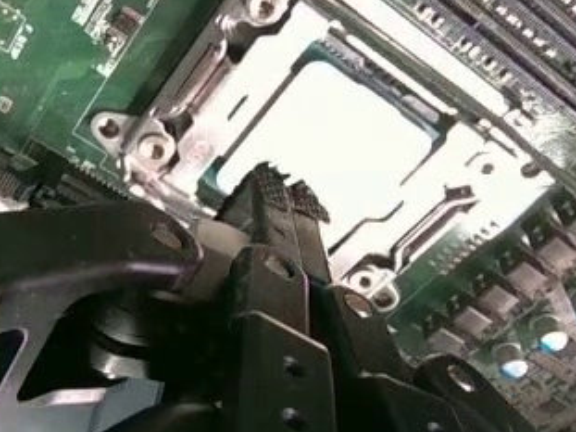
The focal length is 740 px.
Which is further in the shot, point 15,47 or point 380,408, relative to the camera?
point 15,47

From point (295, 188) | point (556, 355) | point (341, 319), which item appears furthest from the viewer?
point (556, 355)

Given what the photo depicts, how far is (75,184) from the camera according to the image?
0.19 m

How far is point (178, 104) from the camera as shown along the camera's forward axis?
0.18m

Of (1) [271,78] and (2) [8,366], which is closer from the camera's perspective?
(2) [8,366]

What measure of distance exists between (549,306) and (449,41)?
0.09m

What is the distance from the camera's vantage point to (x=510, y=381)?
9.46 inches

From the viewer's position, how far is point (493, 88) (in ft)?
0.60

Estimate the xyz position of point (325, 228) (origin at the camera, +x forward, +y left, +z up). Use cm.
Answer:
(19.8, -1.0, -0.4)

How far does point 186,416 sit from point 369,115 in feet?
0.36

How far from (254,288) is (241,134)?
0.08 metres

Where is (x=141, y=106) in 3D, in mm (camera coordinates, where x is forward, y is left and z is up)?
(186, 37, 28)

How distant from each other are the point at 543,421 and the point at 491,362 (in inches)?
1.40

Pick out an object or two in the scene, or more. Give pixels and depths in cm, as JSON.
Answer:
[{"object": "cpu cover", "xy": [447, 65], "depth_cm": 17.9}]

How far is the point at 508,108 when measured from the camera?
0.609 feet

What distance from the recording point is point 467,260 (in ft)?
0.70

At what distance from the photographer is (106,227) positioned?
104mm

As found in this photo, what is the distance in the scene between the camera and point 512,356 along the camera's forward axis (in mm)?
225
